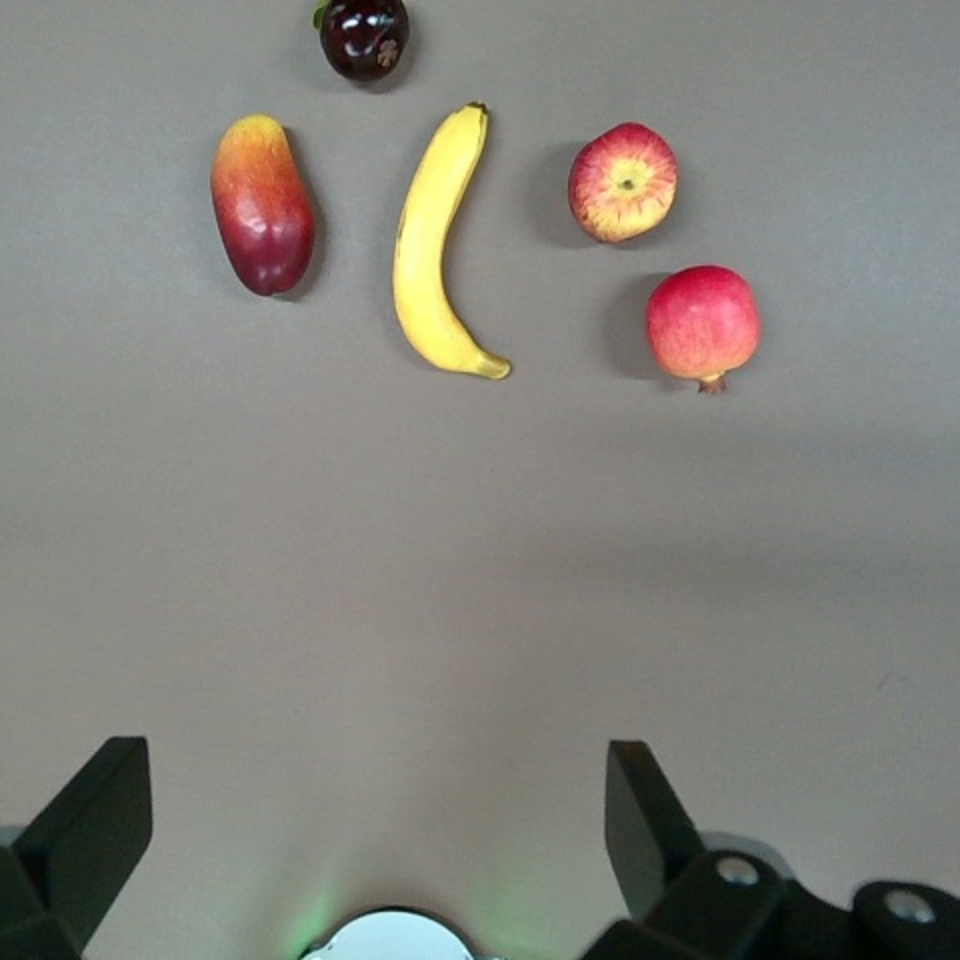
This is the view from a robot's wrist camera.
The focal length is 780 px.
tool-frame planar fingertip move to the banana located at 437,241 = right by 0.017 metres, up by 0.202 metres
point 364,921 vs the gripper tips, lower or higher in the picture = lower
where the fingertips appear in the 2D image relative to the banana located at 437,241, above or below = below
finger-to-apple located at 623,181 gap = 0.448 metres
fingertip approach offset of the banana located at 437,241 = 0.399 metres
